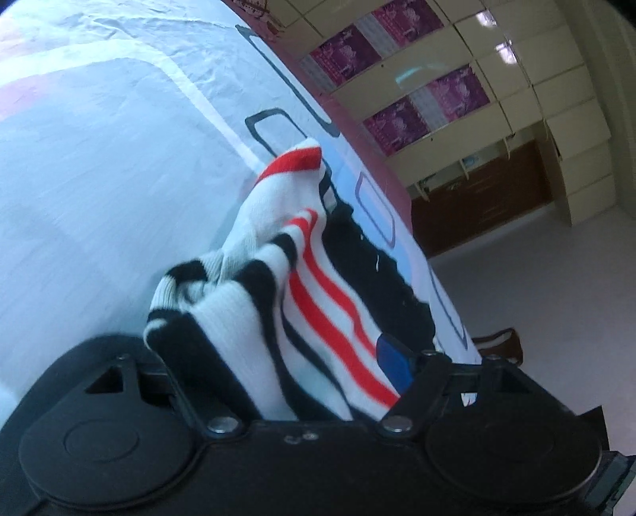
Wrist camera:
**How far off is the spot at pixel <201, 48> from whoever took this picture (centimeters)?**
That's 21.5 centimeters.

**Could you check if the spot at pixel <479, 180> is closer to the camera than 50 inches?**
No

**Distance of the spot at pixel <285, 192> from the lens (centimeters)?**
Depth: 19.5 centimeters.

